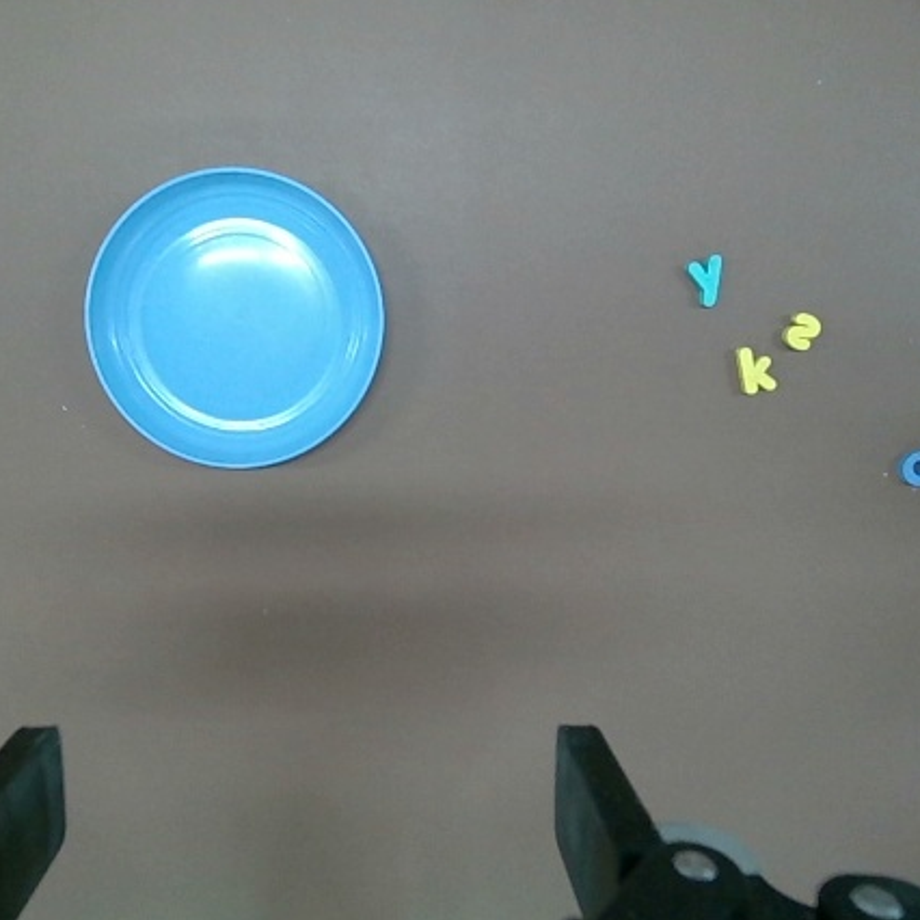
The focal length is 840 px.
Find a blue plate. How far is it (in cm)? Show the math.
Position in the image: (236, 294)
Edges: (168, 185), (301, 452)
Span in the image = sqrt((301 - 168)^2 + (452 - 185)^2) = 298 px
Physical span ≈ 19.7 cm
Distance from the camera = focal length * physical span / span in the image = 840 * 19.7 / 298 = 55.5 cm
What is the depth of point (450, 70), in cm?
55.5
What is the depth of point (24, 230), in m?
0.568
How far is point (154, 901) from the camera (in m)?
0.640
